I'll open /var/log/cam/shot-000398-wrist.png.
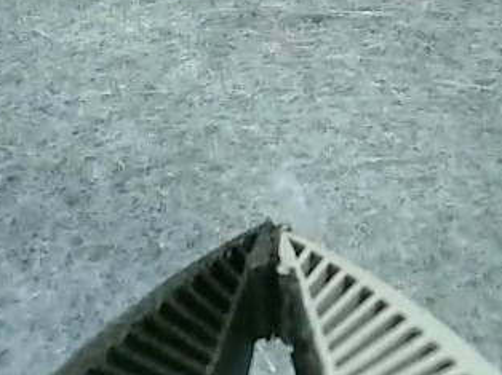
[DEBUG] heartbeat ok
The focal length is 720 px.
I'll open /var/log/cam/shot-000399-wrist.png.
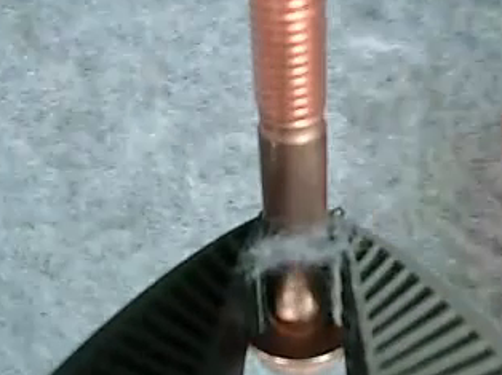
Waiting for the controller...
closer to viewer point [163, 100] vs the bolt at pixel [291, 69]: The bolt at pixel [291, 69].
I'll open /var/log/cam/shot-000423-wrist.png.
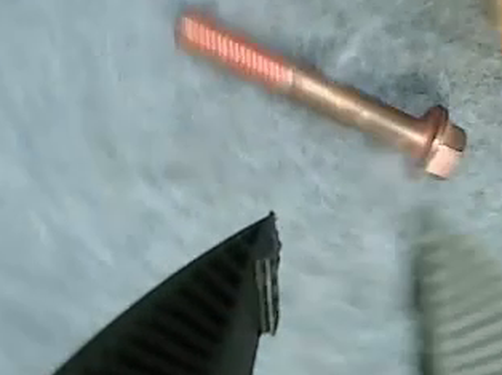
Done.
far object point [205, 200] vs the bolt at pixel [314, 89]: Point [205, 200].
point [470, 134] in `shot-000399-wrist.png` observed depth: 0.175 m.
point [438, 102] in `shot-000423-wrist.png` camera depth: 0.178 m.
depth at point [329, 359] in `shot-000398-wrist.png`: 0.097 m.
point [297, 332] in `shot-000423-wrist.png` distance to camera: 0.235 m.
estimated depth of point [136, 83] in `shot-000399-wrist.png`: 0.191 m.
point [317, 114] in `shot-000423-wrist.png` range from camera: 0.186 m.
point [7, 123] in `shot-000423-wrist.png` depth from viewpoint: 0.205 m.
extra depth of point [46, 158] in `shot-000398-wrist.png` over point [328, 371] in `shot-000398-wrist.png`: 0.101 m.
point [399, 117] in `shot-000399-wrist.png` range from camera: 0.177 m.
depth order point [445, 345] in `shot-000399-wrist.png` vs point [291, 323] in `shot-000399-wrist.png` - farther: Point [291, 323] in `shot-000399-wrist.png`.
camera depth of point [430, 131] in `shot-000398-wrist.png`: 0.194 m.
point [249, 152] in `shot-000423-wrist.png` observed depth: 0.197 m.
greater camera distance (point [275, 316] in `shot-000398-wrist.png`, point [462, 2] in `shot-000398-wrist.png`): Point [462, 2] in `shot-000398-wrist.png`.
